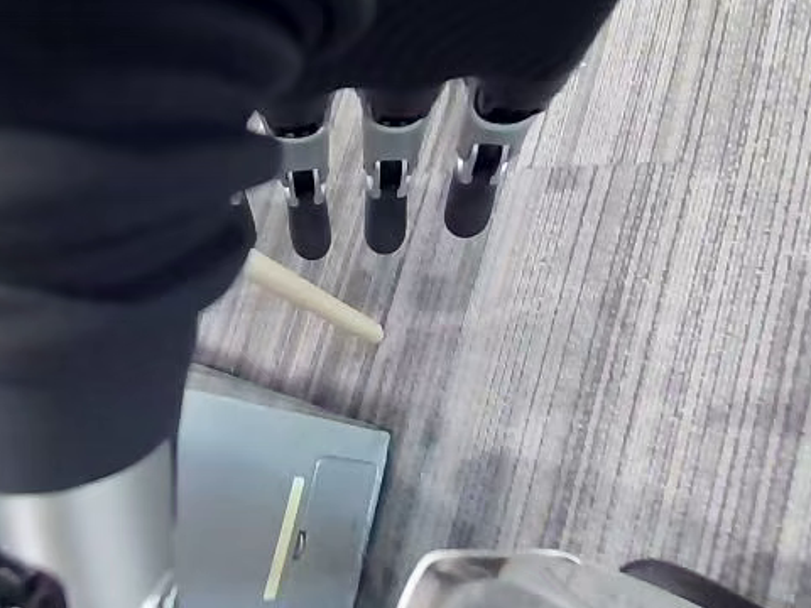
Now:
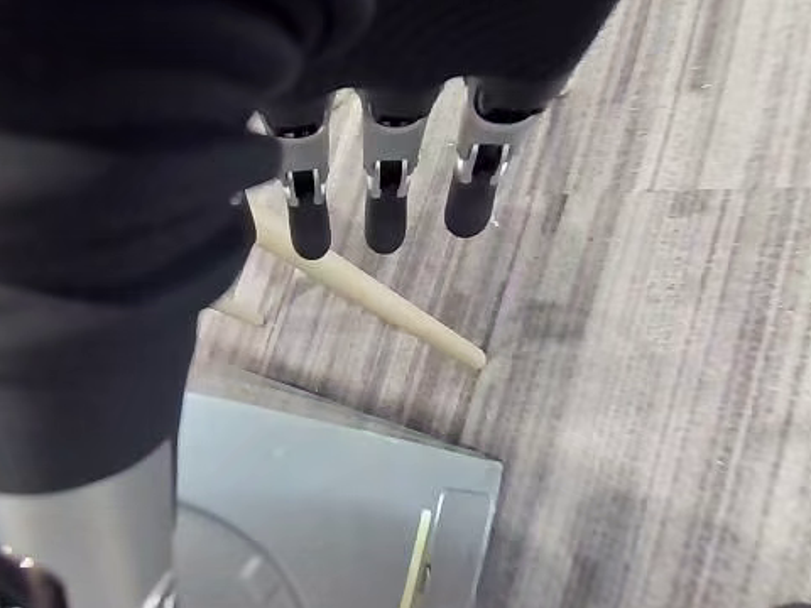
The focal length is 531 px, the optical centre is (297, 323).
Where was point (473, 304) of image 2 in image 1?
[375, 281]
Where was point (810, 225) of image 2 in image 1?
[665, 197]
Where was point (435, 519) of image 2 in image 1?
[309, 487]
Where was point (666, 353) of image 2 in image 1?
[538, 323]
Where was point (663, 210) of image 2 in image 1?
[540, 185]
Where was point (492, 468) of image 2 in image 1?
[379, 438]
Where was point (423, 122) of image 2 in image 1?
on the gripper
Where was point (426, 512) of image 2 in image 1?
[298, 480]
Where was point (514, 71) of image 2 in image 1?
on the gripper
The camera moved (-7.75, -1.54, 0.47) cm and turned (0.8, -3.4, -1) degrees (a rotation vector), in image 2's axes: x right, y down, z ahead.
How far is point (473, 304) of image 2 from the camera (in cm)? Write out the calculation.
Same point in image 1: (375, 281)
Lens distortion: small
Without the rotation = (375, 281) rotated by (-0.8, 3.4, 1) degrees = (408, 290)
Shift in x = 408 - 473 = -65 px
Pixels from centre = 408 - 297 = 111 px
Depth = (focal length · move right - pixels from centre · move ahead) / shift = (531 · (-7.75) - 111 · 0.47) / (-65) = (-4115.25 - 52.17) / (-65) = -4167.42 / (-65) = 64.1 cm
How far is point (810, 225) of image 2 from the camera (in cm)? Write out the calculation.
Same point in image 1: (665, 197)
Lens distortion: small
Without the rotation = (665, 197) rotated by (-0.8, 3.4, 1) degrees = (715, 206)
Shift in x = 715 - 810 = -95 px
Pixels from centre = 715 - 297 = 418 px
Depth = (focal length · move right - pixels from centre · move ahead) / shift = (531 · (-7.75) - 418 · 0.47) / (-95) = (-4115.25 - 196.46) / (-95) = -4311.71 / (-95) = 45.4 cm
